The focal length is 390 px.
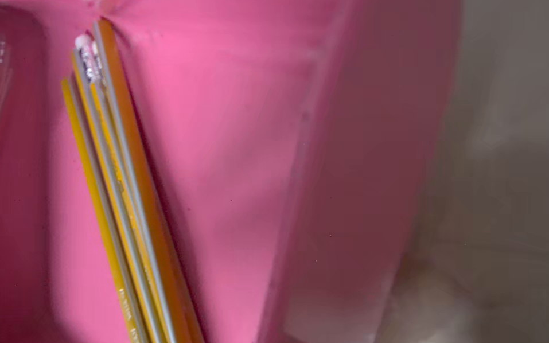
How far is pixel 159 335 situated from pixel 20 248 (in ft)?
0.368

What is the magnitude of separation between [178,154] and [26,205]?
0.349ft

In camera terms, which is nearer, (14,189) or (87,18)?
(87,18)

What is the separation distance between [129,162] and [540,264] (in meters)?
0.114

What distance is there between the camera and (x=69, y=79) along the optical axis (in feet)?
0.469

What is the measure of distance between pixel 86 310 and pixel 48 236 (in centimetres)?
4.3

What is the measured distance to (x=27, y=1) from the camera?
0.137 meters

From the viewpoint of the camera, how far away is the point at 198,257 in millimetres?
120

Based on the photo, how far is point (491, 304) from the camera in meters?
0.109

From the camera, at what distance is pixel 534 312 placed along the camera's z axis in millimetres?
102

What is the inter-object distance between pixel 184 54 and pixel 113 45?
33mm

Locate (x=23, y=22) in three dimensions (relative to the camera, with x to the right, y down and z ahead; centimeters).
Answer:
(-10.4, -5.7, 15.3)

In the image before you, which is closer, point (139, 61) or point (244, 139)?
point (244, 139)

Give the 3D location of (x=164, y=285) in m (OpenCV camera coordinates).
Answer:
(-0.035, 0.034, 0.115)

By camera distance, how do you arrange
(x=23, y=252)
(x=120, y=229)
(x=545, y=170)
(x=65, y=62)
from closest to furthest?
(x=545, y=170), (x=120, y=229), (x=65, y=62), (x=23, y=252)

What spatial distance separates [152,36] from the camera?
0.124 meters

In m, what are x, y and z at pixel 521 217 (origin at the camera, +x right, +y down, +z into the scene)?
(0.059, 0.011, 0.105)

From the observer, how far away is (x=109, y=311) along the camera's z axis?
0.155 metres

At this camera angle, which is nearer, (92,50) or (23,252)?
(92,50)

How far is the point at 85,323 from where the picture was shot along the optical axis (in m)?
0.169

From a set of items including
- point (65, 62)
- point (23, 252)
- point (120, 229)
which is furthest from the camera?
point (23, 252)

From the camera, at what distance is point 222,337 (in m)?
0.114
